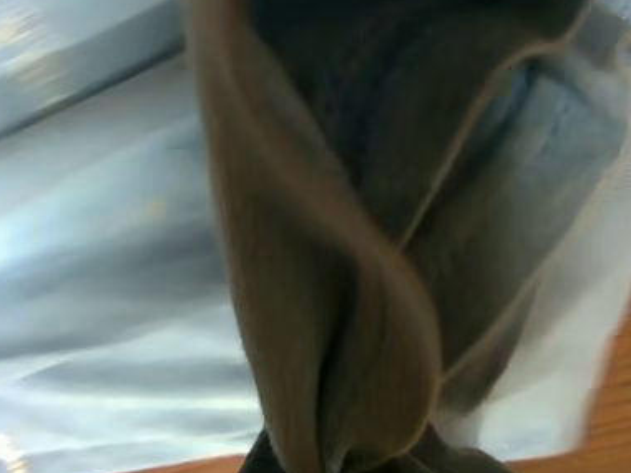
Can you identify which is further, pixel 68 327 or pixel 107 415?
pixel 107 415

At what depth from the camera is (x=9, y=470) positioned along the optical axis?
0.713 ft

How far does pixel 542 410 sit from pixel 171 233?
5.98 inches

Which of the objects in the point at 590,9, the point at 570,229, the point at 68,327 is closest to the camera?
the point at 590,9

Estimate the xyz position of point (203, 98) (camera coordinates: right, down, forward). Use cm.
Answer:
(-2.6, -3.3, 12.8)

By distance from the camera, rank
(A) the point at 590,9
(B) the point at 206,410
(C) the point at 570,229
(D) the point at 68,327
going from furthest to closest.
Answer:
(B) the point at 206,410 > (D) the point at 68,327 > (C) the point at 570,229 > (A) the point at 590,9

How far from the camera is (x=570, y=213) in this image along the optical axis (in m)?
0.140

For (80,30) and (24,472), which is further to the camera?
(24,472)

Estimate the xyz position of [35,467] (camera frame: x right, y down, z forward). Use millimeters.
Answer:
(-113, 93, 217)

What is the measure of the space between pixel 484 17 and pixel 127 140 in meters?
0.091

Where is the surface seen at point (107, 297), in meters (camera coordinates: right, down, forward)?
(-0.065, 0.019, 0.169)

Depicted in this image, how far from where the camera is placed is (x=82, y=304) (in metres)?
0.170

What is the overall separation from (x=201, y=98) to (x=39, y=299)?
88 mm

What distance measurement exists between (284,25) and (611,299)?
0.446 feet

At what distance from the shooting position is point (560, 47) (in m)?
0.115

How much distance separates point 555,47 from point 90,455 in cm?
21.5

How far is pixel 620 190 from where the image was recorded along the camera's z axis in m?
0.142

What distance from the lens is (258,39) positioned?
0.116 m

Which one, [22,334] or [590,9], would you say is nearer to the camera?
[590,9]

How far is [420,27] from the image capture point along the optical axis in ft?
0.366

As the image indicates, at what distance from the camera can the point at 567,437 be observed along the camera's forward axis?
0.220m

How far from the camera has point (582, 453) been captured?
22.9 cm

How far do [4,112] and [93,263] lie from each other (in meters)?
0.049
